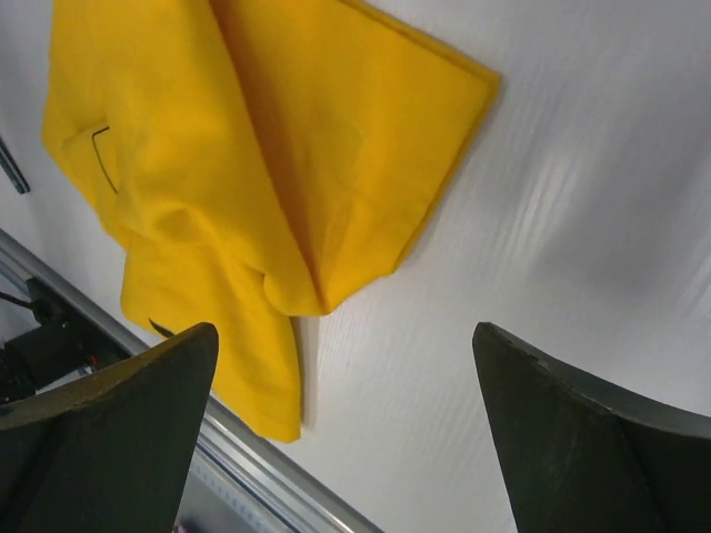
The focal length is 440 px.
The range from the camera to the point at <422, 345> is 22.1 cm.
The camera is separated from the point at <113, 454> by 8.4 cm.
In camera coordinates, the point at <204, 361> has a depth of 13.5 cm.
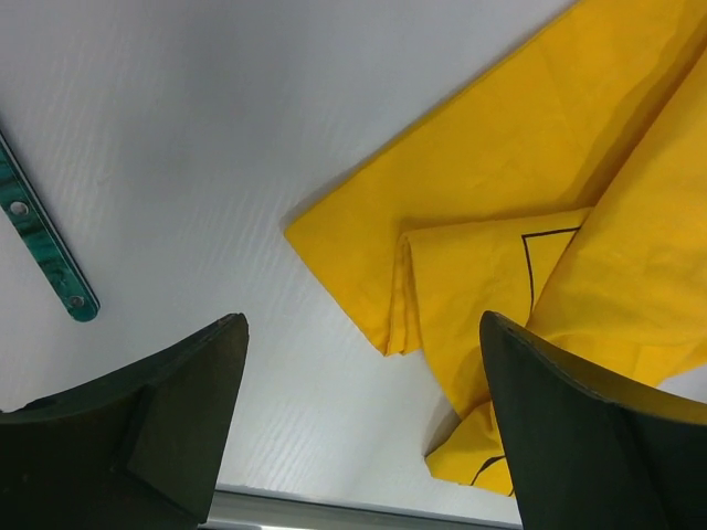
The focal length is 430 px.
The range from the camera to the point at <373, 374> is 26.1 cm.
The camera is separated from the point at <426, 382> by 27.3 cm.
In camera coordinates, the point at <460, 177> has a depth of 21.9 cm.
